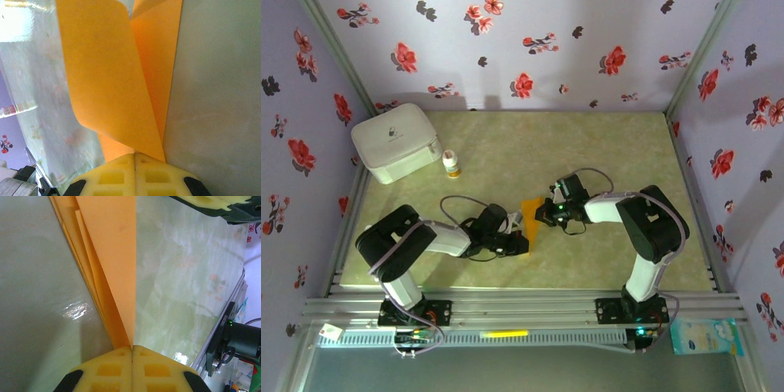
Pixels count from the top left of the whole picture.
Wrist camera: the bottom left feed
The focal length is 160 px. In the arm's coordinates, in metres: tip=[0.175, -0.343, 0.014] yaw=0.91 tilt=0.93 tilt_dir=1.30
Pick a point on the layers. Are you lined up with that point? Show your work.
Layers: at (114, 257)
Where the gripper would land, going straight down: (127, 342)
Offset right in the image: about -0.016 m
Offset up in the image: about 0.051 m
Image right, in the arm's axes = (cos(yaw), sin(yaw)) = (cos(0.91), sin(0.91)) = (0.614, 0.790)
Image up, in the arm's axes = (-sin(yaw), cos(yaw)) = (-0.790, 0.614)
Move = offset right * image right + offset up * image up = -0.016 * (0.614, 0.790) + 0.051 * (-0.790, 0.614) = (-0.050, 0.019) m
Goal = tip + move = (0.175, -0.343) + (-0.050, 0.019) = (0.125, -0.324) m
Distance to move = sqrt((-0.050)^2 + 0.019^2) = 0.053 m
Lined up (within 0.02 m)? 0.053 >= 0.02, so no
